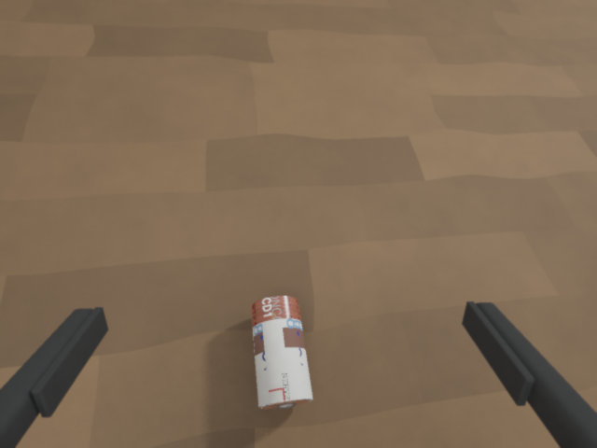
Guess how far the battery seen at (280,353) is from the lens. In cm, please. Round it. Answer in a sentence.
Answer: The battery seen at (280,353) is at a depth of 17 centimeters.
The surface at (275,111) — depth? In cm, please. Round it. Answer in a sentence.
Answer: The image puts the surface at (275,111) at a depth of 30 centimeters.
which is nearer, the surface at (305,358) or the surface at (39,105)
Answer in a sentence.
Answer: Of the surface at (305,358) and the surface at (39,105), the one in front from the camera's view is the surface at (305,358).
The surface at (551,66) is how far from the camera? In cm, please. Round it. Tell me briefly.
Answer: The depth at the surface at (551,66) is 39 centimeters.
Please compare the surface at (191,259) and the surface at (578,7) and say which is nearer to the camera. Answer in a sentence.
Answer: Depth-wise, of the surface at (191,259) and the surface at (578,7), the nearer is the surface at (191,259).
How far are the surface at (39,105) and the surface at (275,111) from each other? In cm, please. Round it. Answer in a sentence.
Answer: The distance of the surface at (39,105) from the surface at (275,111) is about 18 centimeters.
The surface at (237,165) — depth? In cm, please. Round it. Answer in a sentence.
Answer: The surface at (237,165) has a depth from the camera of 27 centimeters.
